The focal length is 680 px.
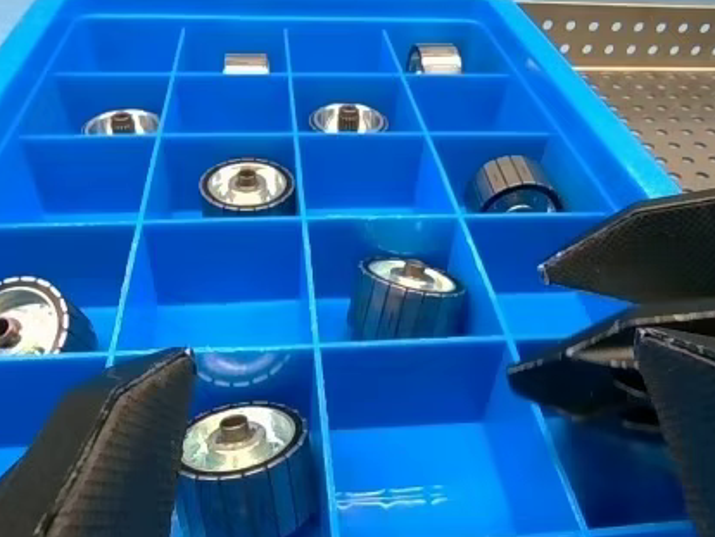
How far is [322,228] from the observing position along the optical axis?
217 mm

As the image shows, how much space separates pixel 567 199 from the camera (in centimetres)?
25.3

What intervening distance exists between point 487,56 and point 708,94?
17.2cm

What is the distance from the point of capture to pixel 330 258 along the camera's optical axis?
0.736 ft

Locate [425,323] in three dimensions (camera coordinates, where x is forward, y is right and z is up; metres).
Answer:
(0.201, 0.020, -0.016)

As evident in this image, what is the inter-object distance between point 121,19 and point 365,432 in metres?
0.239

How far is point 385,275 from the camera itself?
0.208 meters

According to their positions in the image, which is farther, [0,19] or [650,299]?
[0,19]

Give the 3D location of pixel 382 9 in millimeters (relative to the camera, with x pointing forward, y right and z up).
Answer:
(342, 13, 131)

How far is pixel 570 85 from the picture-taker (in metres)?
0.268

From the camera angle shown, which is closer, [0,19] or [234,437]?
[234,437]

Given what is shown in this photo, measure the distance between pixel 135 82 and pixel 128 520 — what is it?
0.247 metres

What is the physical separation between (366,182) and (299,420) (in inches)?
5.09

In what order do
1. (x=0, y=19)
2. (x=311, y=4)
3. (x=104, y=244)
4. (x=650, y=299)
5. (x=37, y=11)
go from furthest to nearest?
(x=0, y=19)
(x=311, y=4)
(x=37, y=11)
(x=104, y=244)
(x=650, y=299)

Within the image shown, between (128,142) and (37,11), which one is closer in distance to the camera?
(128,142)

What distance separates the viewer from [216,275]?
0.732 feet

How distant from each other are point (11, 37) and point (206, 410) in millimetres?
186

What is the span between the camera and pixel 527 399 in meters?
0.164

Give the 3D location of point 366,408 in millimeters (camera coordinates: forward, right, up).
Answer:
(189, 3, -39)

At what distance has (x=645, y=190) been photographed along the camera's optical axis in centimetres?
20.7

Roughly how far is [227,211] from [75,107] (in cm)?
10.8

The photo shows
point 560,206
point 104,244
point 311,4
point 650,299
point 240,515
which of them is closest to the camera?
point 240,515

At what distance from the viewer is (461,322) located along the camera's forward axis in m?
0.213
